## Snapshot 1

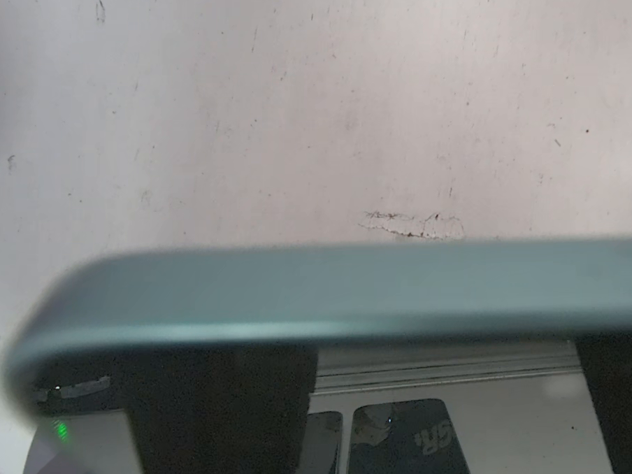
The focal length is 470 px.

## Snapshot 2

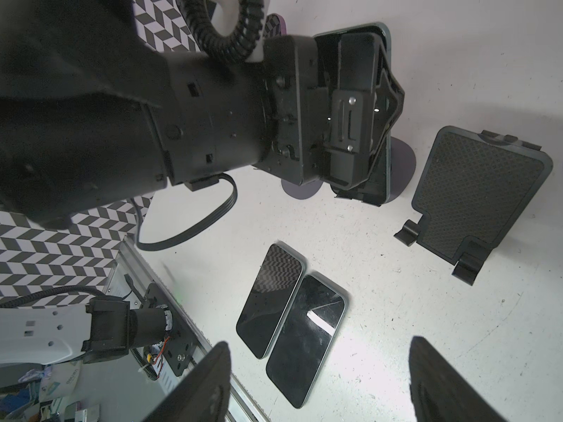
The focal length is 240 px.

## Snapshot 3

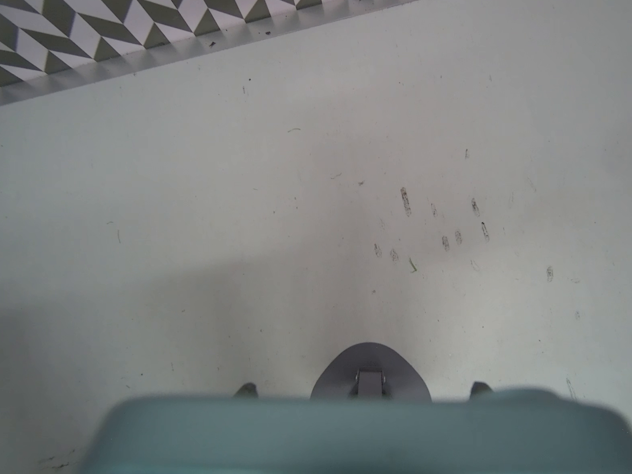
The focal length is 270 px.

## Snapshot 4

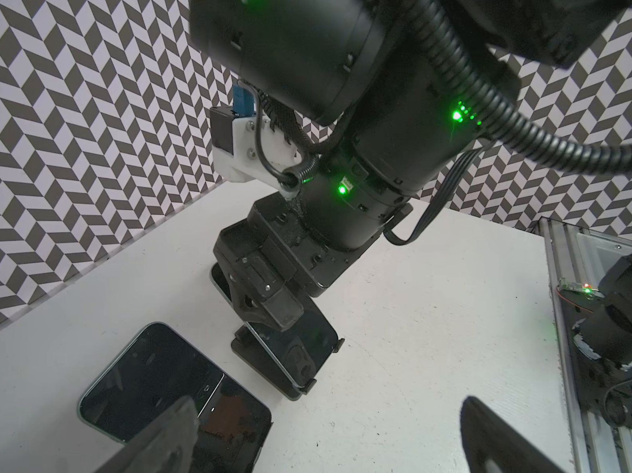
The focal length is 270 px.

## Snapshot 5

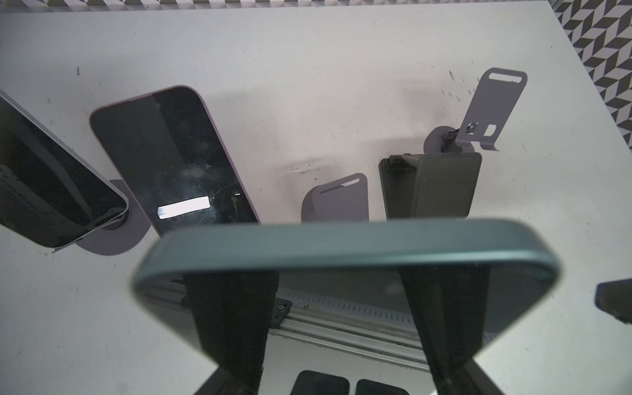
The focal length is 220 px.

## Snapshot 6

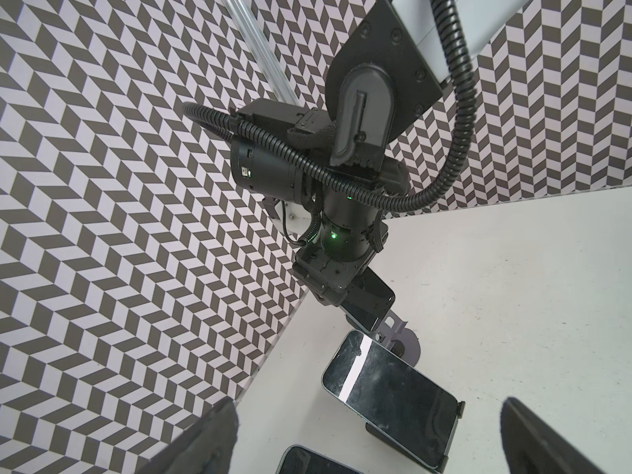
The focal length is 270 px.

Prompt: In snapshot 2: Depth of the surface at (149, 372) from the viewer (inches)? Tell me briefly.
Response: Somewhere near 18.8 inches.

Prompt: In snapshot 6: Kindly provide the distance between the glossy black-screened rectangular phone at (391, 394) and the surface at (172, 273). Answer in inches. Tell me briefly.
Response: About 16.9 inches.

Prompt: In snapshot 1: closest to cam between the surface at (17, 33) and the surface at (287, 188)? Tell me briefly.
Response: The surface at (287, 188) is the nearer one.

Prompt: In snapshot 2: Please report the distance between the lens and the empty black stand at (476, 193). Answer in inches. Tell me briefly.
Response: Roughly 5.9 inches.

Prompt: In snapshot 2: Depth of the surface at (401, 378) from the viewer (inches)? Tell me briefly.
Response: 8.7 inches, roughly.

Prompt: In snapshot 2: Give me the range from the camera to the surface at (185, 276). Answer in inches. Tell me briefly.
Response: It's about 19.1 inches away.

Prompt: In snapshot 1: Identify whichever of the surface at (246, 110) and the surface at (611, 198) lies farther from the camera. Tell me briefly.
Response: The surface at (246, 110) is more distant.

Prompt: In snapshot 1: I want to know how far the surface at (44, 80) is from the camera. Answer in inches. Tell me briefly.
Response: It's about 9.1 inches away.

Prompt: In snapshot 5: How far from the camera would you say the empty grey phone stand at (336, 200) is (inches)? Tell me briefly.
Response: Looks like 9.1 inches.

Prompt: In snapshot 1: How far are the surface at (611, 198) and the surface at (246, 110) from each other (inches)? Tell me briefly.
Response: Looks like 6.0 inches.

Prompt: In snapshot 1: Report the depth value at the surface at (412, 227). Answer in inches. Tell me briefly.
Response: It's 7.2 inches away.

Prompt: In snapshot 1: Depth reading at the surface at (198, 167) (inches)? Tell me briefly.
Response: Looks like 8.2 inches.

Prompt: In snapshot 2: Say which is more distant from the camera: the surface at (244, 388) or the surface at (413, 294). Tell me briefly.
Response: The surface at (244, 388), I'd say.

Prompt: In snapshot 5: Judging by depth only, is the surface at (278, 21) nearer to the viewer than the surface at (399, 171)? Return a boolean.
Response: False

